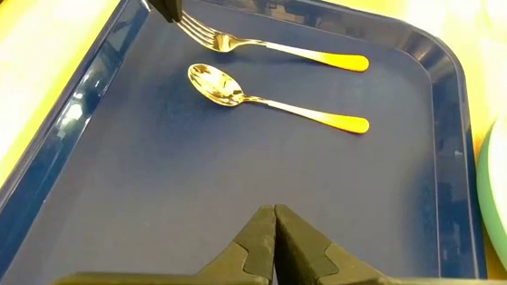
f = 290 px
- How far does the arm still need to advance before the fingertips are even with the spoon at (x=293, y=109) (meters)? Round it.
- Approx. 0.18 meters.
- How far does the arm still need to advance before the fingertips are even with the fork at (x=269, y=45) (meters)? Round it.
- Approx. 0.23 meters.
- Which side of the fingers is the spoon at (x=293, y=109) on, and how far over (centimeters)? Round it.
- Should be 3 centimeters right.
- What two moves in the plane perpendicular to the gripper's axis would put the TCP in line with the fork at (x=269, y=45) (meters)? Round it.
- It's 0.01 meters right and 0.07 meters up.
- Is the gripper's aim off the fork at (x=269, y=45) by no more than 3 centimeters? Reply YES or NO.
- NO
